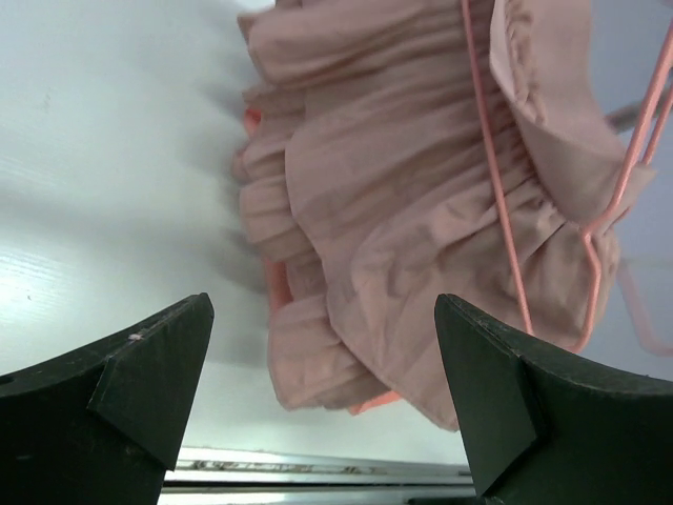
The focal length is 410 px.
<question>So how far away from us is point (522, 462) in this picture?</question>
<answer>Looks like 86 mm.</answer>
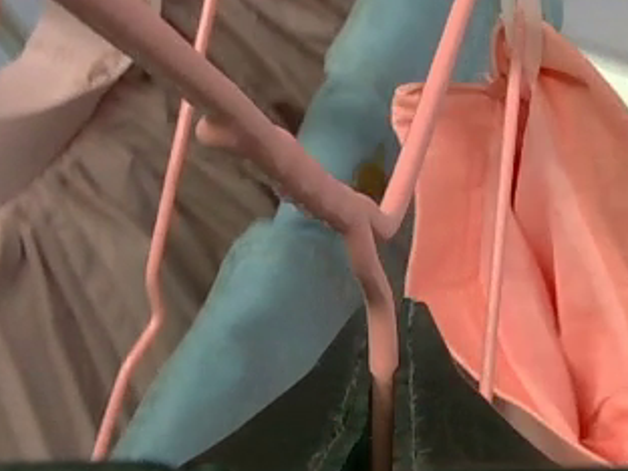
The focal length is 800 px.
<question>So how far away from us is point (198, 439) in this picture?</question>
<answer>Looks like 315 mm.</answer>
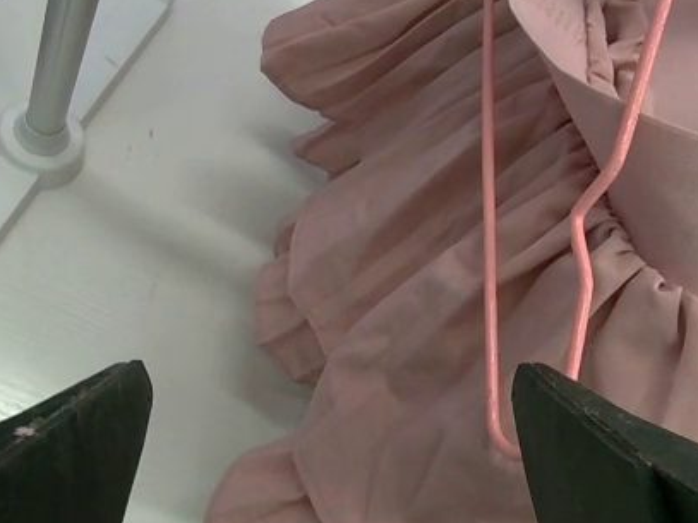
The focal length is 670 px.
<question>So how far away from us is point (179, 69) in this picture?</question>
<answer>Looks like 565 mm.</answer>
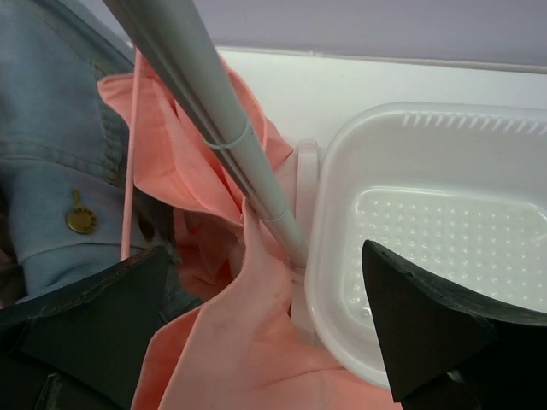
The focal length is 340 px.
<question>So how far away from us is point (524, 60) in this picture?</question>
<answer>Looks like 522 mm.</answer>
